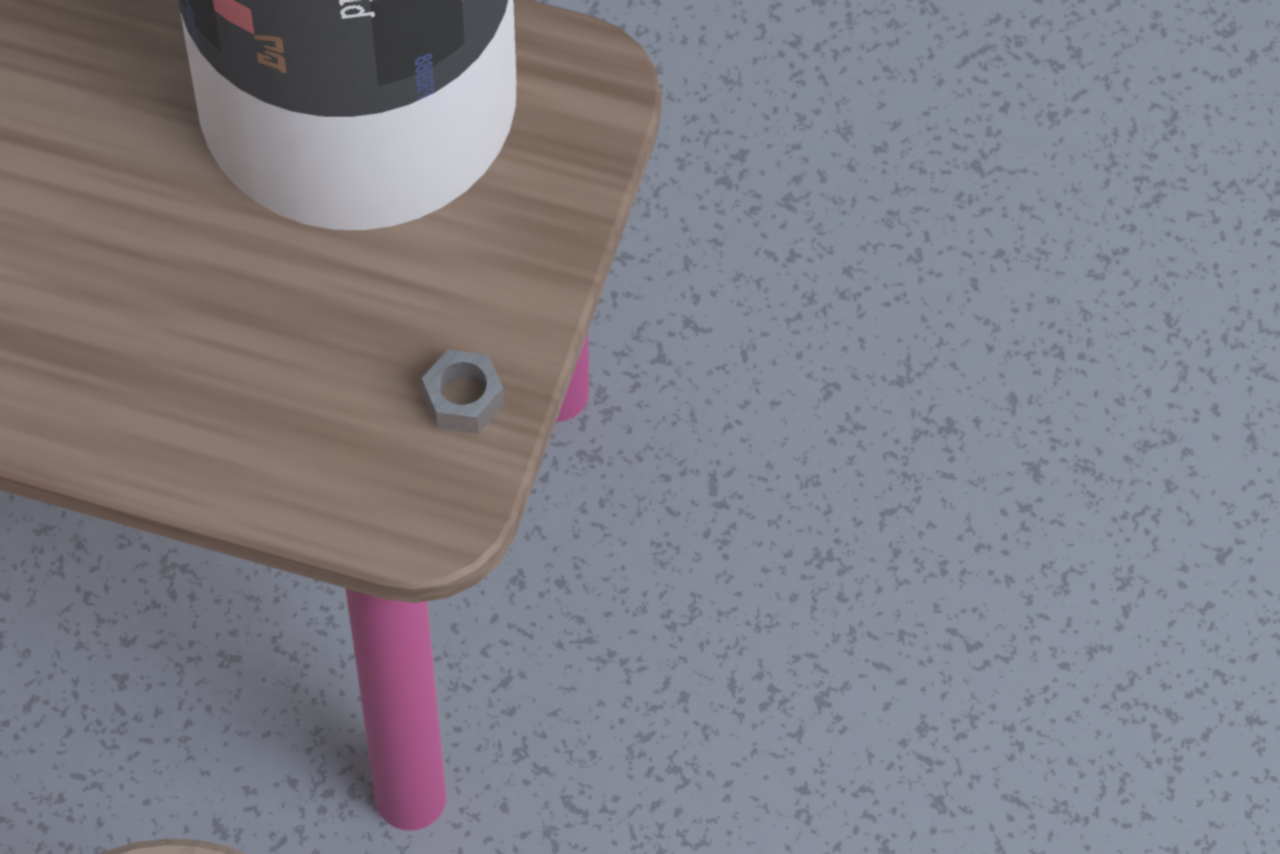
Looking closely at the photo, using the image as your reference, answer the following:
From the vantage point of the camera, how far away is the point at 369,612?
28.53 inches

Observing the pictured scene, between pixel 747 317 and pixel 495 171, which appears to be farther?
pixel 747 317

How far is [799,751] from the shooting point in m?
0.831

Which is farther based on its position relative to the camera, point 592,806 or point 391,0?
point 592,806

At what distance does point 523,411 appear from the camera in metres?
0.713

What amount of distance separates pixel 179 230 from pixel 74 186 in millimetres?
22

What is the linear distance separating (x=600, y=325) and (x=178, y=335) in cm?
17.4

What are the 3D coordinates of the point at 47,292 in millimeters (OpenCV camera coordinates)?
(-108, -25, 724)

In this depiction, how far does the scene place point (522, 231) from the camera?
0.730 meters

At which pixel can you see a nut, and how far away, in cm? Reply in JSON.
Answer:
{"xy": [461, 370], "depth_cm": 71.3}

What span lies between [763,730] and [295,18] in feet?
0.750

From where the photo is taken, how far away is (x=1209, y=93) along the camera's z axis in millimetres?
905

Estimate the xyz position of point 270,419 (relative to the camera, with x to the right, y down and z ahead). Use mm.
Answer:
(-67, -1, 712)

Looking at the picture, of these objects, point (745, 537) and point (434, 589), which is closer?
point (434, 589)

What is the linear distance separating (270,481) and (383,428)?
0.074ft

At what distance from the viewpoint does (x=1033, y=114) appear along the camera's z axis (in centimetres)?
90.2

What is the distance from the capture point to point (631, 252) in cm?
88.5

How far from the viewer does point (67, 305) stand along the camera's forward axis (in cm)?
72.2
